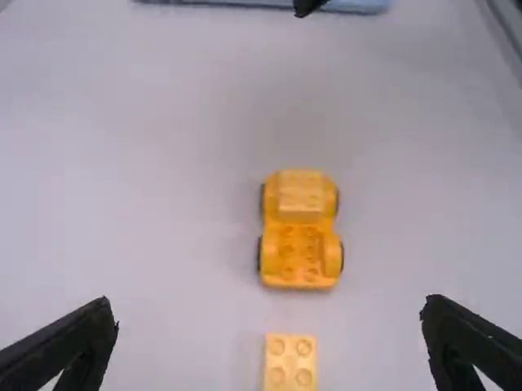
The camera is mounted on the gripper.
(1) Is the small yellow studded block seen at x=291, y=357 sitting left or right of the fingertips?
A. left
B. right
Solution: B
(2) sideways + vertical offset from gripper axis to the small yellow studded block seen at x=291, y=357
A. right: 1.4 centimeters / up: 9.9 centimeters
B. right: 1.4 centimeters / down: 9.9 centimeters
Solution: B
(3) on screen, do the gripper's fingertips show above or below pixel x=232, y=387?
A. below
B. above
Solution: B
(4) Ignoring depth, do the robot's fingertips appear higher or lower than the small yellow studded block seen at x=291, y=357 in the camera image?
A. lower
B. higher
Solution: B
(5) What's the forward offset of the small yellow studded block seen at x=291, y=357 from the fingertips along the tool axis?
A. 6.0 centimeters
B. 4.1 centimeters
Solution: A
